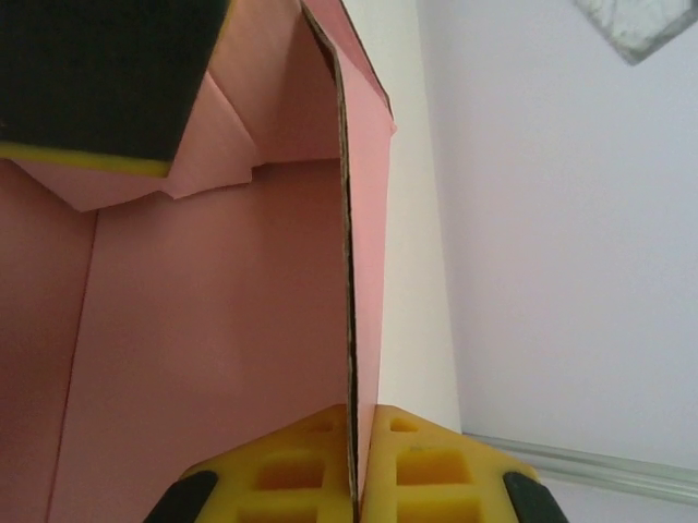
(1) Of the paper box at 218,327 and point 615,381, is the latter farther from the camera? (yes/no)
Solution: yes
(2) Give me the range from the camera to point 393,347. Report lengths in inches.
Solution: 15.6 in.
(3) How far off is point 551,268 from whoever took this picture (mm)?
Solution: Looks like 575 mm.
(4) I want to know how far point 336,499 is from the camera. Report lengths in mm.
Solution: 58 mm or so.
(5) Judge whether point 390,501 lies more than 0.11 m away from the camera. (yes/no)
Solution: no
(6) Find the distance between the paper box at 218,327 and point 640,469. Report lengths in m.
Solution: Roughly 0.722 m in a straight line.
